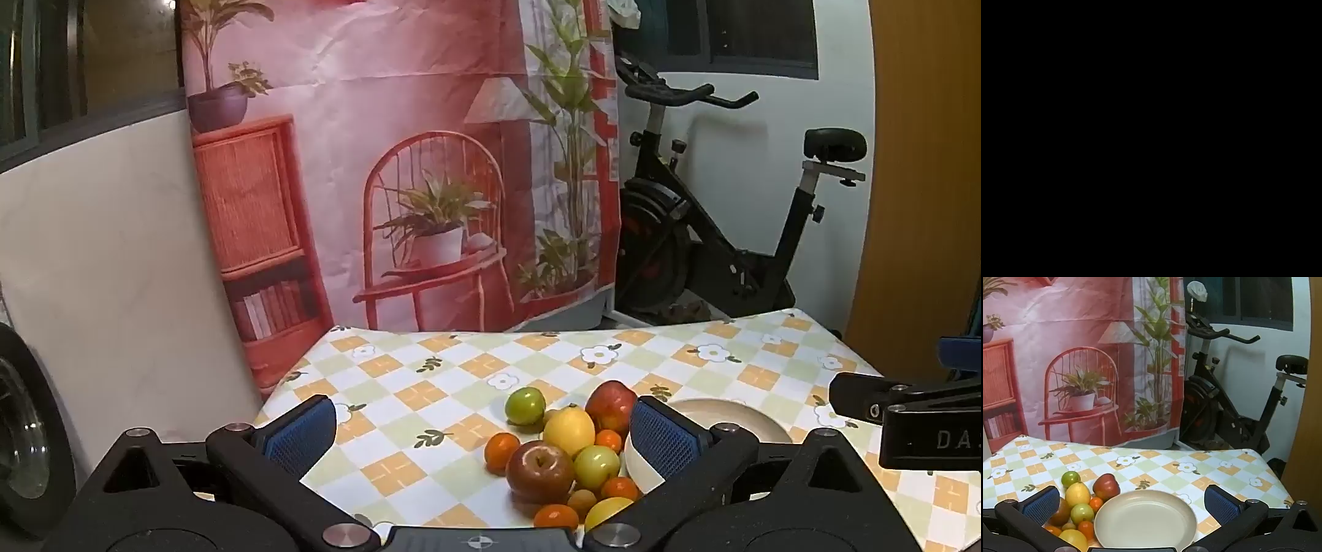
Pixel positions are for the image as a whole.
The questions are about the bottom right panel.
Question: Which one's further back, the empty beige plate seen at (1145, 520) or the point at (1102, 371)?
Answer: the point at (1102, 371)

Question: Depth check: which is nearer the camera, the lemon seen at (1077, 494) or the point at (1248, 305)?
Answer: the lemon seen at (1077, 494)

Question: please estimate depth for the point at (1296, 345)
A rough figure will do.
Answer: approx. 115 centimetres

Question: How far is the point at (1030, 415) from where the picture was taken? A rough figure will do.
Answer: approx. 96 centimetres

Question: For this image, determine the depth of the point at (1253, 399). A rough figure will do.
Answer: approx. 149 centimetres

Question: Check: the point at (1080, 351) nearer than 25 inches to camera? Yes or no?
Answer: no

